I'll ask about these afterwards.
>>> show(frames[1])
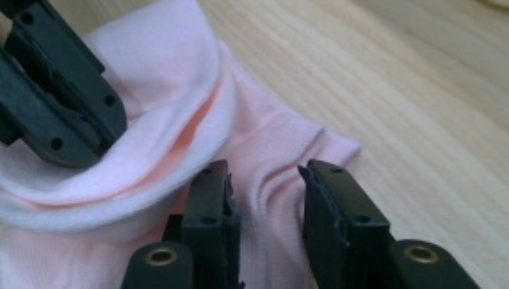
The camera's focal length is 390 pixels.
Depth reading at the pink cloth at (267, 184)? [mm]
Estimated at 97 mm.
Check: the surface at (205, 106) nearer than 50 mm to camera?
no
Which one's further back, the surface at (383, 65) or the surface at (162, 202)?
The surface at (383, 65) is further.
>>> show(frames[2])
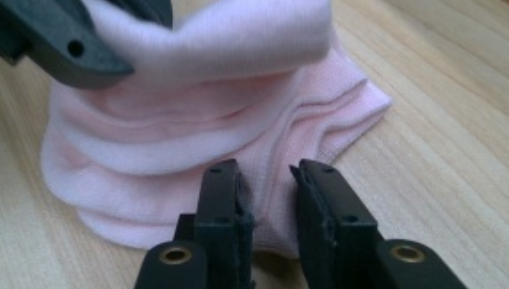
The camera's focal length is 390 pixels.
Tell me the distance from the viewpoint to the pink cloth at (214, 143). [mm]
It's roughly 92 mm from the lens.
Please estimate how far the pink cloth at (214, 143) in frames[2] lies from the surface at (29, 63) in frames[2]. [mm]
Looks like 90 mm.
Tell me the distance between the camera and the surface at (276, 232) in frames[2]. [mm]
Depth: 93 mm.
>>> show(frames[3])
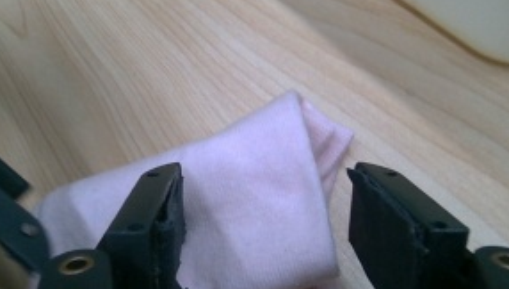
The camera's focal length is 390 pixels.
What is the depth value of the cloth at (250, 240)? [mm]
Roughly 104 mm from the viewpoint.
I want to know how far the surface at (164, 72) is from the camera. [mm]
Approximately 164 mm.
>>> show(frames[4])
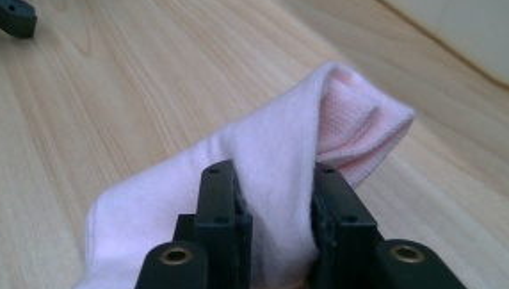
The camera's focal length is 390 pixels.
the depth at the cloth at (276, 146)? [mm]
I'd estimate 89 mm.
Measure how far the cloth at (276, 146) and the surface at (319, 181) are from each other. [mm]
About 12 mm.
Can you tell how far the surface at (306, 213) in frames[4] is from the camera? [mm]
About 81 mm.
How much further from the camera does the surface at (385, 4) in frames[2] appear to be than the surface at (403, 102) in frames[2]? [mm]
Close to 23 mm.
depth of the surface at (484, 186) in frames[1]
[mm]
I'd estimate 124 mm.
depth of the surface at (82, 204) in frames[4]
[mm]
Close to 155 mm.
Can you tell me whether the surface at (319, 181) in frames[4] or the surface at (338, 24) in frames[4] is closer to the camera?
That's the surface at (319, 181) in frames[4].
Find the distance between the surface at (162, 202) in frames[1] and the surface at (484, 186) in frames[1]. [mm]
100 mm or so.
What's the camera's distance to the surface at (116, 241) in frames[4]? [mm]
It's about 112 mm away.
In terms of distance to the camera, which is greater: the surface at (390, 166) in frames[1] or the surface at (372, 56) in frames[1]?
Farther: the surface at (372, 56) in frames[1]
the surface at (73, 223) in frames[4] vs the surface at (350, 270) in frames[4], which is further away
Looks like the surface at (73, 223) in frames[4].
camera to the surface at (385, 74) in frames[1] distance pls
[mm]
147 mm.
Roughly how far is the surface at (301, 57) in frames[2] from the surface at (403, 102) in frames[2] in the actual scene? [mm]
Estimated: 75 mm.
